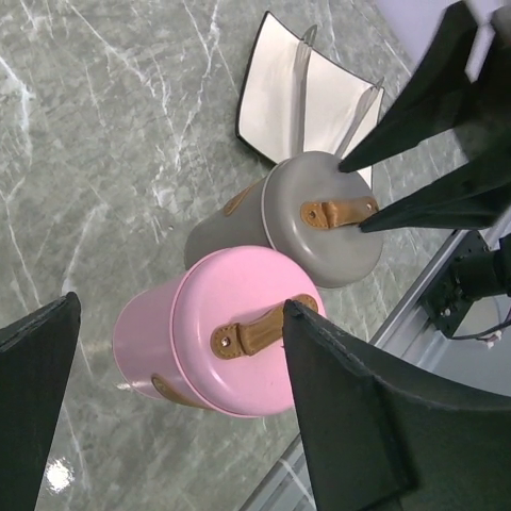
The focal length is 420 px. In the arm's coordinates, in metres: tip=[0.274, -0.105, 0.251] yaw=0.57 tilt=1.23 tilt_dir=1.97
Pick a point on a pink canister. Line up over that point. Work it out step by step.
Pink canister: at (196, 341)
Going straight down, the gripper lands at: (72, 355)
Offset right in the picture ≈ 0.044 m
Offset up in the picture ≈ -0.001 m
Picture right, in the arm's axes = (cos(yaw), sin(yaw)) = (cos(0.57), sin(0.57)) = (0.842, 0.540)
Picture up, in the arm's axes = (-sin(yaw), cos(yaw)) = (-0.540, 0.842)
Move = offset right × picture right + offset up × picture up = 0.044 × (0.842, 0.540) + (-0.001) × (-0.540, 0.842) = (0.038, 0.023) m
Target = tip + move = (0.274, -0.105) + (0.038, 0.023) = (0.312, -0.082) m
Distance to move = √(0.038² + 0.023²) = 0.044 m
Lined up before moving (within 0.02 m)? 0.044 ≥ 0.02, so no
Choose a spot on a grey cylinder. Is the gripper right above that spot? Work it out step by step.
Grey cylinder: at (339, 256)
Going straight down, the gripper lands at: (72, 355)
Offset right in the picture ≈ 0.154 m
Offset up in the picture ≈ 0.065 m
Picture right, in the arm's axes = (cos(yaw), sin(yaw)) = (cos(0.57), sin(0.57)) = (0.842, 0.540)
Picture up, in the arm's axes = (-sin(yaw), cos(yaw)) = (-0.540, 0.842)
Move = offset right × picture right + offset up × picture up = 0.154 × (0.842, 0.540) + 0.065 × (-0.540, 0.842) = (0.095, 0.138) m
Target = tip + move = (0.274, -0.105) + (0.095, 0.138) = (0.369, 0.033) m
Distance to move = √(0.095² + 0.138²) = 0.168 m
Lined up (within 0.02 m)? 0.168 ≥ 0.02, so no
